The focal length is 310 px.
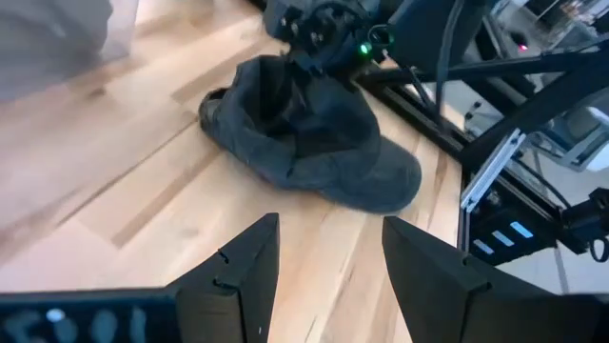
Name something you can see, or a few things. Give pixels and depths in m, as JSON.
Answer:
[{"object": "cap", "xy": [328, 158], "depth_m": 0.302}]

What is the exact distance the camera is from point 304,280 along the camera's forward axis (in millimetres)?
316

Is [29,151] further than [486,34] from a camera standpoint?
No

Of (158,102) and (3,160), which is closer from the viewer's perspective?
(3,160)

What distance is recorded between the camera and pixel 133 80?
343 mm

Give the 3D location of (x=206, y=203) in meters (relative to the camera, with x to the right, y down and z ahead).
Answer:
(-0.100, 0.029, 0.307)

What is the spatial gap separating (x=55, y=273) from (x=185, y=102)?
21.8 centimetres

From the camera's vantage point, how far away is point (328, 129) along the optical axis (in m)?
0.30

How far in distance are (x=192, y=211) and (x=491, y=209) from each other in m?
0.54

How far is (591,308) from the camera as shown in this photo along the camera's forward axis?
0.04 meters

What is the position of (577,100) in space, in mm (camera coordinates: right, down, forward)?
(355, -97, 400)

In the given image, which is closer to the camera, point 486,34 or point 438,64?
point 438,64

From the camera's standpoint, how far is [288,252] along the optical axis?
32.5 centimetres

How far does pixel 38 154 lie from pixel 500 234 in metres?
0.71

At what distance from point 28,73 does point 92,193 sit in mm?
119

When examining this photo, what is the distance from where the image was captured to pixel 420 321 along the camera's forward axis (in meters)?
0.08

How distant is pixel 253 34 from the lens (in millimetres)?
521

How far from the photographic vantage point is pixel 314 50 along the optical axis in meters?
0.28
